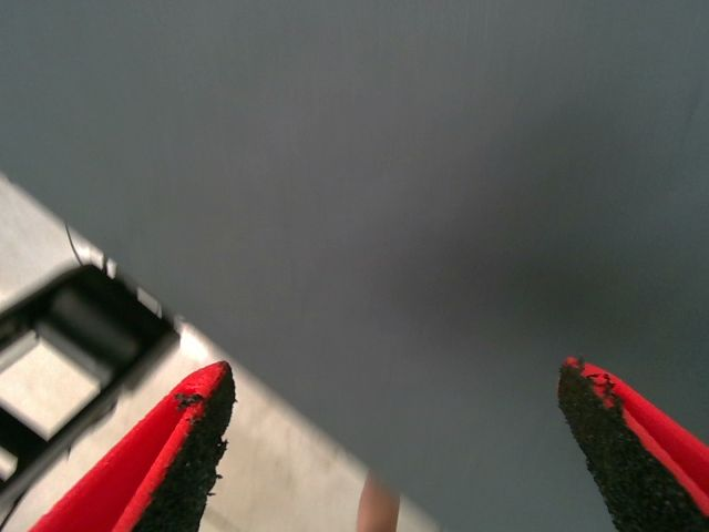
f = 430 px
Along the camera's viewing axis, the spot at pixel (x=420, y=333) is 26 centimeters out.
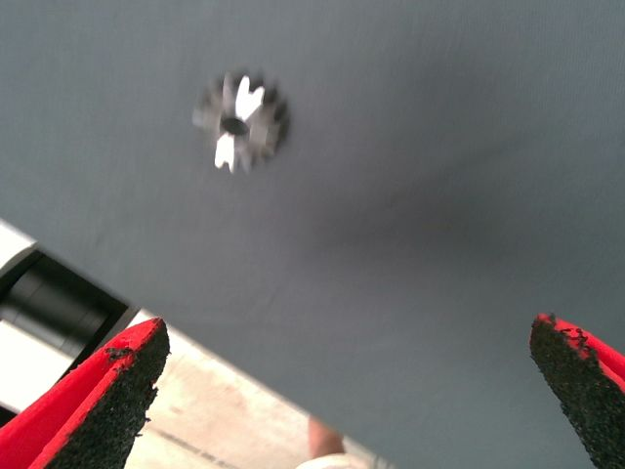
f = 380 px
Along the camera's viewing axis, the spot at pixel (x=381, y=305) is 26 centimeters out.
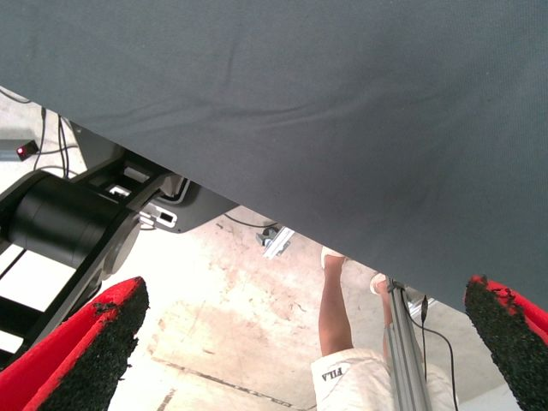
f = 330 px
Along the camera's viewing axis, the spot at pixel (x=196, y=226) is 106 centimeters out.
